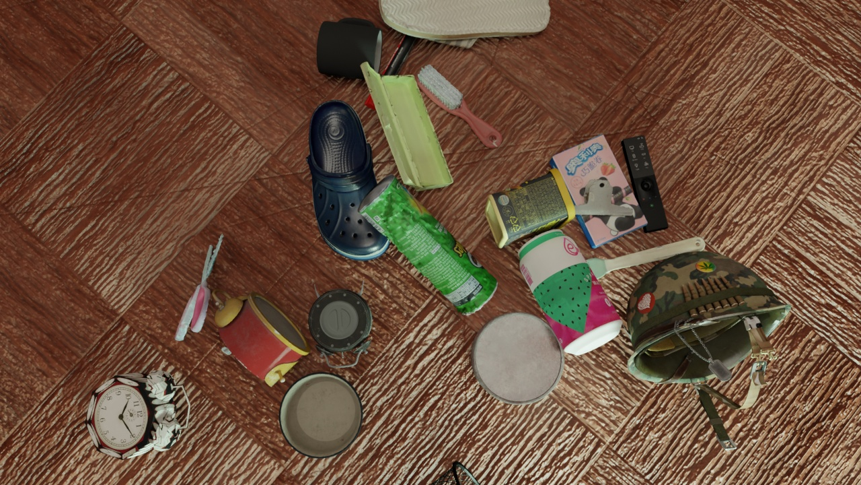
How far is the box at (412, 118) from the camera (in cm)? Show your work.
Opposite edges: (368, 63), (414, 188)
Actual size parallel to the image plane ≈ 19.7 cm
Apparent size = √((414 − 368)² + (188 − 63)²) = 133 px
Focal length ≈ 620 px
Distance = focal length × actual size ÷ apparent size = 620 × 19.7 ÷ 133 = 91.8 cm
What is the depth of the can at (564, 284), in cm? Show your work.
Opposite edges: (536, 236), (599, 346)
Actual size parallel to the image plane ≈ 18.1 cm
Apparent size = √((599 − 536)² + (346 − 236)²) = 127 px
Distance = focal length × actual size ÷ apparent size = 620 × 18.1 ÷ 127 = 88.4 cm
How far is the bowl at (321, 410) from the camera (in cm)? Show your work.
Opposite edges: (321, 372), (321, 457)
Actual size parallel to the image plane ≈ 12.1 cm
Apparent size = 457 − 372 = 85 px
Distance = focal length × actual size ÷ apparent size = 620 × 12.1 ÷ 85 = 88.3 cm
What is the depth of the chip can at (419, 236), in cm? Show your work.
Opposite edges: (372, 189), (486, 303)
Actual size parallel to the image plane ≈ 22.6 cm
Apparent size = √((486 − 372)² + (303 − 189)²) = 161 px
Distance = focal length × actual size ÷ apparent size = 620 × 22.6 ÷ 161 = 87.0 cm
